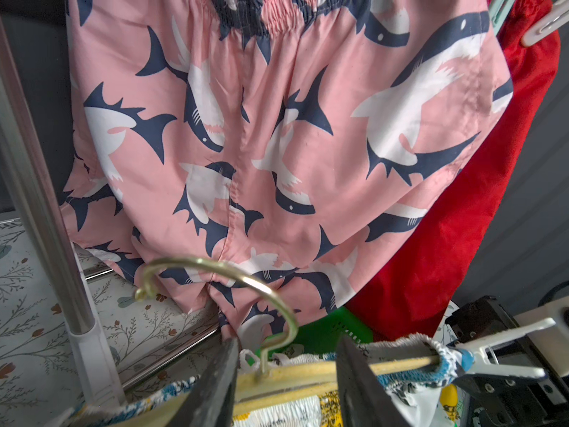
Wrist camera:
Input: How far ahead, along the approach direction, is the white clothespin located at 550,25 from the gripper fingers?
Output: 175mm.
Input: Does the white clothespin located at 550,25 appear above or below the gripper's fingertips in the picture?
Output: Above.
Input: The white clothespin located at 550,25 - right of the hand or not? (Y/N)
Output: Y.
